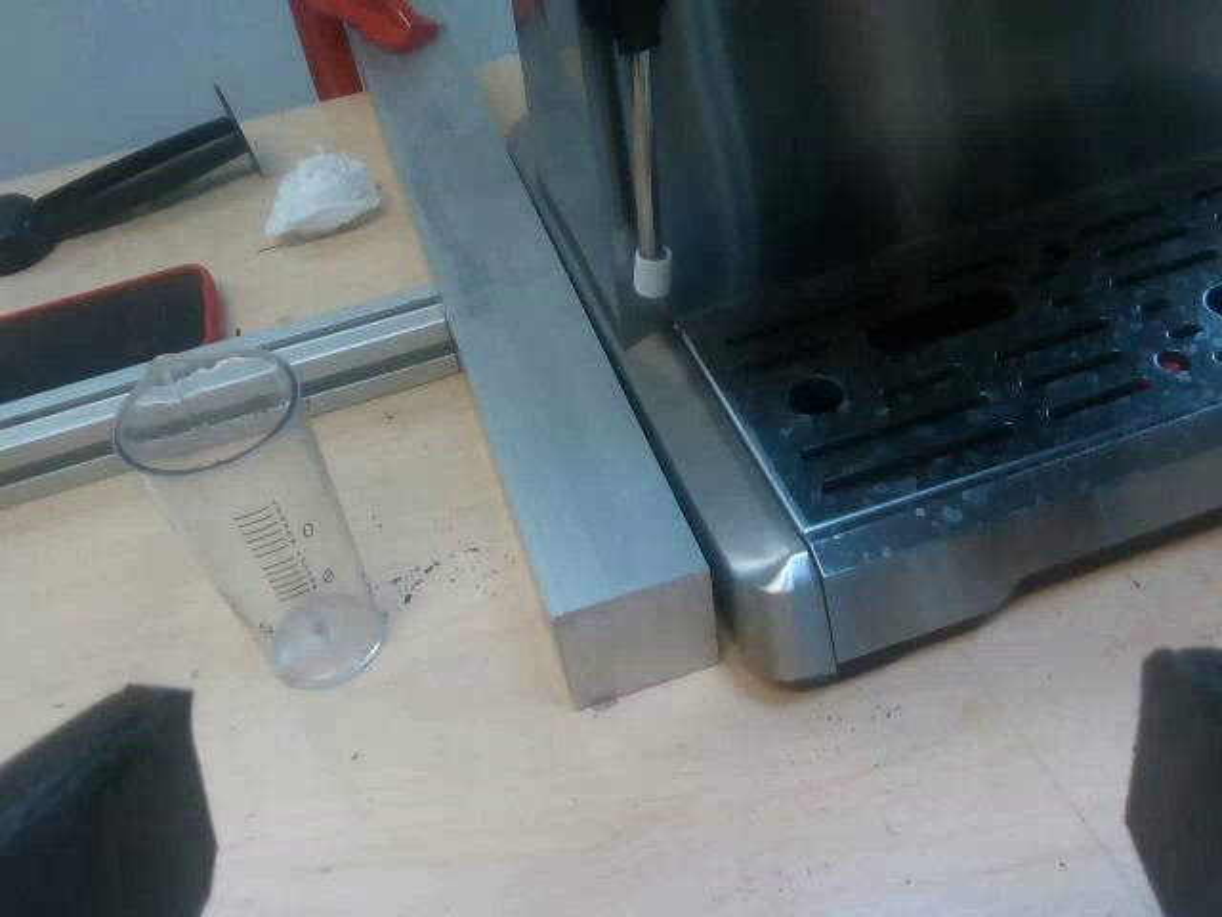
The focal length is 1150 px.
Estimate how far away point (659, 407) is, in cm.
40.2
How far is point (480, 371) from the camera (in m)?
0.43
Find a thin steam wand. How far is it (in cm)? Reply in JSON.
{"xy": [646, 172], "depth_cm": 37.6}
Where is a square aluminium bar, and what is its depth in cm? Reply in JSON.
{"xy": [556, 440], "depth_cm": 40.0}
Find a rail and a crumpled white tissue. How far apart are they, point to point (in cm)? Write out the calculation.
Rail: pixel (379, 352), depth ≈ 48.4 cm
Crumpled white tissue: pixel (321, 191), depth ≈ 57.1 cm
Offset in the image plane ≈ 10.0 cm
Depth offset = 57.1 − 48.4 = 8.7 cm
Straight-line distance = √(offset in the image plane² + depth offset²) = √(10.0² + 8.7²) = 13.3 cm
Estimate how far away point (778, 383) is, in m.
0.40
